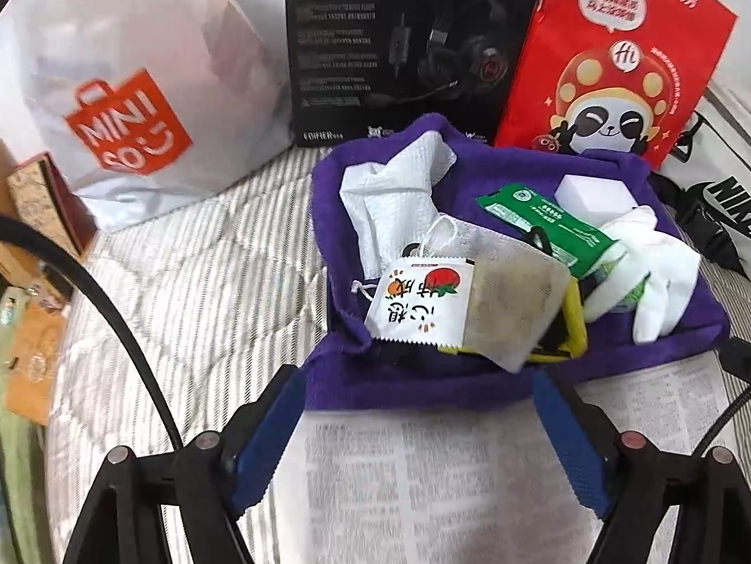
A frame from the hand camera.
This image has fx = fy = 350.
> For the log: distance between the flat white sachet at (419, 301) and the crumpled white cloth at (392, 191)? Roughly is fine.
0.08 m
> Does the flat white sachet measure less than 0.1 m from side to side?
Yes
